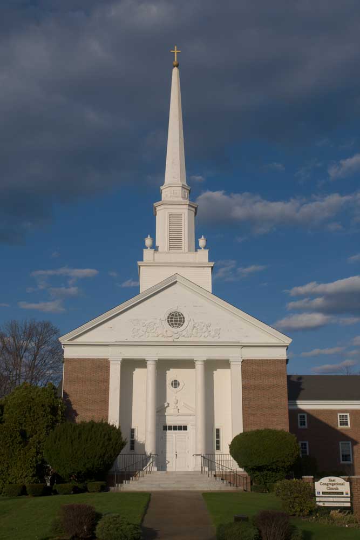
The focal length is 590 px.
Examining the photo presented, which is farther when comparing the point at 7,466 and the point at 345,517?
the point at 7,466

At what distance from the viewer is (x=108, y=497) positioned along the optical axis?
25141mm

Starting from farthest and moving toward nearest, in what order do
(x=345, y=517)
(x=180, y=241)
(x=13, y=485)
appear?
(x=180, y=241), (x=13, y=485), (x=345, y=517)

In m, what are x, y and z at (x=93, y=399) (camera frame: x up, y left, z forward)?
(-7.44, 4.98, 34.03)

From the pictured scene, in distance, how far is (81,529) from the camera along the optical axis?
1745 centimetres

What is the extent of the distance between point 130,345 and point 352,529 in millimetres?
17710

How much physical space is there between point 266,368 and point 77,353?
36.7ft

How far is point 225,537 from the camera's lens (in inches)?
667

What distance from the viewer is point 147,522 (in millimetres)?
20391

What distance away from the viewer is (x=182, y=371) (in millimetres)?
36875

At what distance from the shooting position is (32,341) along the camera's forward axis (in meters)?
61.5

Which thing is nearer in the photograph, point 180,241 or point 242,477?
point 242,477

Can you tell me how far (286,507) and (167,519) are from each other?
494 cm

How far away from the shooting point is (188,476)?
3086cm

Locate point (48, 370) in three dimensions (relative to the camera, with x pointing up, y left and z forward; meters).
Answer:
(-10.37, 13.64, 61.50)

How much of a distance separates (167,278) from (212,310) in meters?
3.47

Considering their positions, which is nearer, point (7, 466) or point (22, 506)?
point (22, 506)

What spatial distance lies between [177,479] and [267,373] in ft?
27.7

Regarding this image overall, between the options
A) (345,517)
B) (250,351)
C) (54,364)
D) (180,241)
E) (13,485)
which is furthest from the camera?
(54,364)

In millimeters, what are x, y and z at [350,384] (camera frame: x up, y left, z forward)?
(-8504, -12706, 44250)

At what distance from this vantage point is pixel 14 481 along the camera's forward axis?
1164 inches

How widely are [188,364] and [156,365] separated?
2059mm

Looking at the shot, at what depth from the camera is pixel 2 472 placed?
1172 inches
